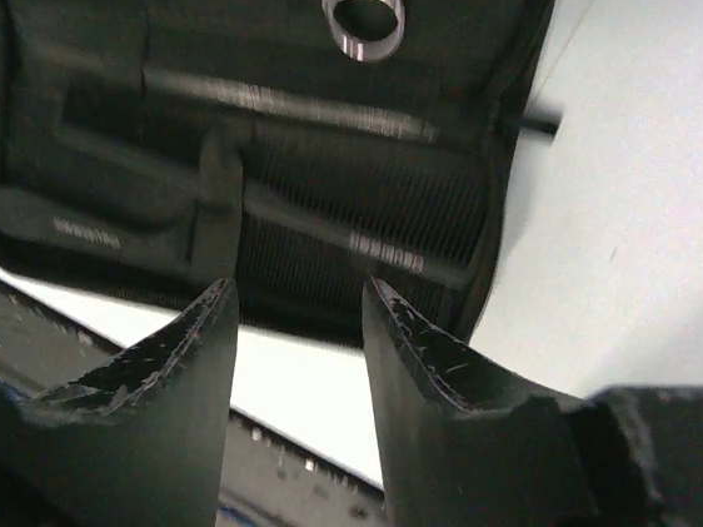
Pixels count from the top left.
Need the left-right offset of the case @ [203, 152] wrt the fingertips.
0.040 m left
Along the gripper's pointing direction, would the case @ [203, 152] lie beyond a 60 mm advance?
Yep
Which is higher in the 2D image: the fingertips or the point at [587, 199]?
The point at [587, 199]
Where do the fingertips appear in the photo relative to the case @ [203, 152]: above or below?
Below
